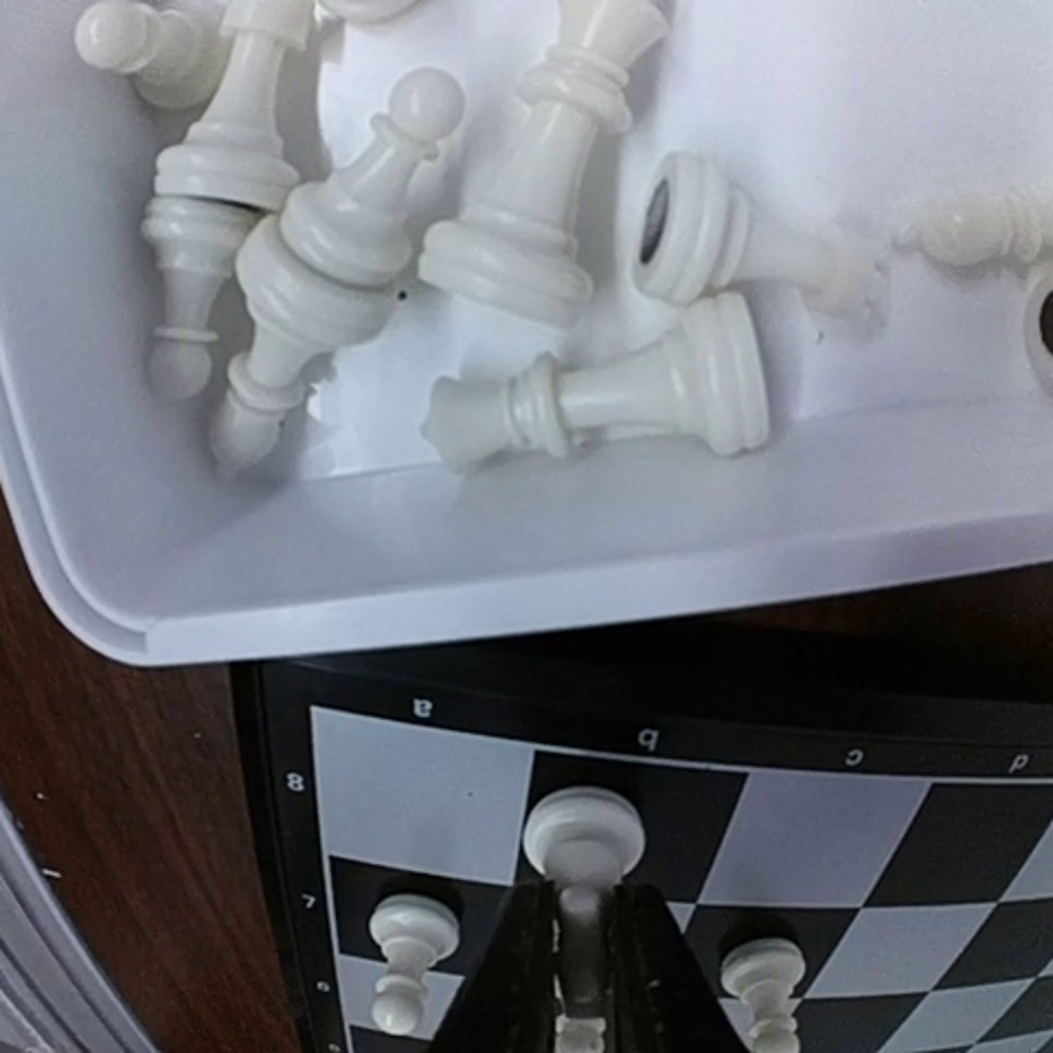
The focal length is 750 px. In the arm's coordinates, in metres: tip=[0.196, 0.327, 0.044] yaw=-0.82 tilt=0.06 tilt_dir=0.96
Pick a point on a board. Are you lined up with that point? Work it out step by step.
Board: at (997, 893)
Going straight down, the gripper lands at: (584, 920)
Gap right in the image: about 0.079 m
Gap up in the image: about -0.026 m (measured in the arm's xy plane; from this camera angle, the point appears above the landing spot)
Image right, in the arm's axes = (cos(yaw), sin(yaw)) = (cos(-0.82), sin(-0.82)) = (0.682, -0.731)
Image up, in the arm's axes = (-sin(yaw), cos(yaw)) = (0.731, 0.682)
Move = gap right * image right + gap up * image up = 0.079 * (0.682, -0.731) + (-0.026) * (0.731, 0.682) = (0.035, -0.075) m
New position = tip + move = (0.196, 0.327) + (0.035, -0.075) = (0.231, 0.252) m
Distance to move = sqrt(0.035^2 + (-0.075)^2) = 0.083 m
Lined up (within 0.02 m)? 0.083 >= 0.02, so no
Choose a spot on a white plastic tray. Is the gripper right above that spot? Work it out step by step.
White plastic tray: at (920, 461)
Going straight down, the gripper lands at: (584, 920)
Gap right in the image: about 0.037 m
Gap up in the image: about 0.063 m
Image right, in the arm's axes = (cos(yaw), sin(yaw)) = (cos(-0.82), sin(-0.82)) = (0.682, -0.731)
Image up, in the arm's axes = (-sin(yaw), cos(yaw)) = (0.731, 0.682)
Move = gap right * image right + gap up * image up = 0.037 * (0.682, -0.731) + 0.063 * (0.731, 0.682) = (0.071, 0.016) m
New position = tip + move = (0.196, 0.327) + (0.071, 0.016) = (0.267, 0.343) m
Distance to move = sqrt(0.071^2 + 0.016^2) = 0.073 m
Lined up (within 0.02 m)? 0.073 >= 0.02, so no
